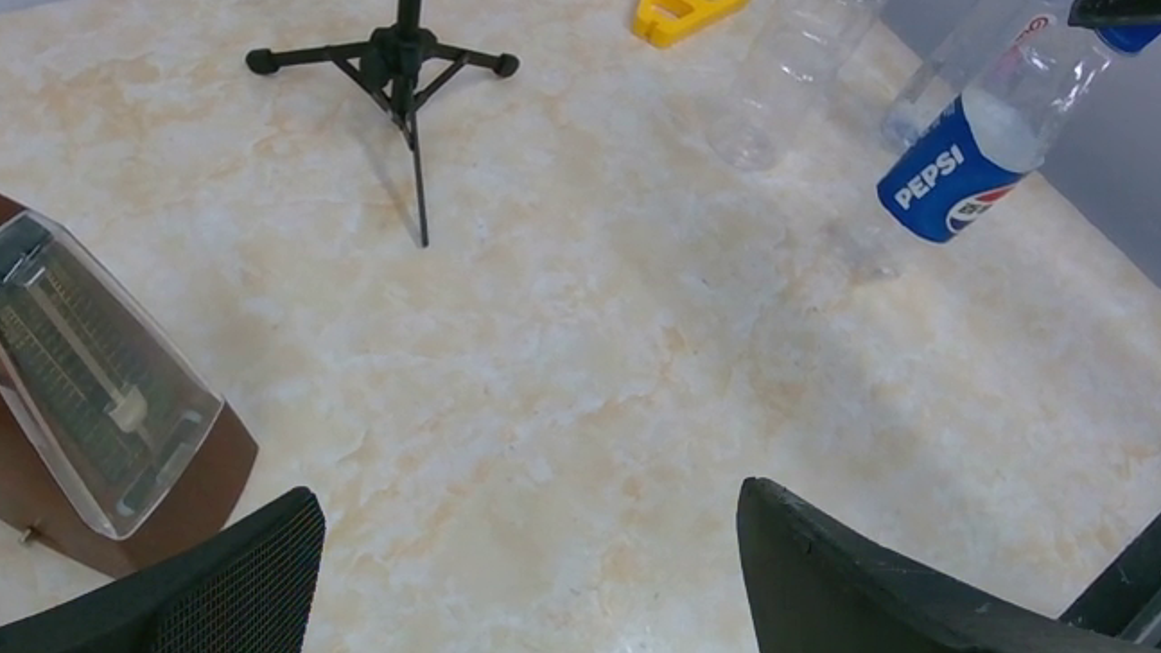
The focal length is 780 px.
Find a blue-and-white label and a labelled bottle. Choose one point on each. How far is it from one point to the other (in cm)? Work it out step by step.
Blue-and-white label: at (944, 183), depth ≈ 47.8 cm
Labelled bottle: at (980, 148), depth ≈ 45.3 cm
Gap in the image plane ≈ 1.6 cm
Depth gap = 47.8 - 45.3 = 2.5 cm
Distance = √(gap in the image plane² + depth gap²) = √(1.6² + 2.5²) = 3.0 cm
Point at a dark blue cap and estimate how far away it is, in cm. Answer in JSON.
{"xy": [1129, 38], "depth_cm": 38.5}
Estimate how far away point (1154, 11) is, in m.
0.35
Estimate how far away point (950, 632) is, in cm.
8.0
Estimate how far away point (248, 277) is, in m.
0.47
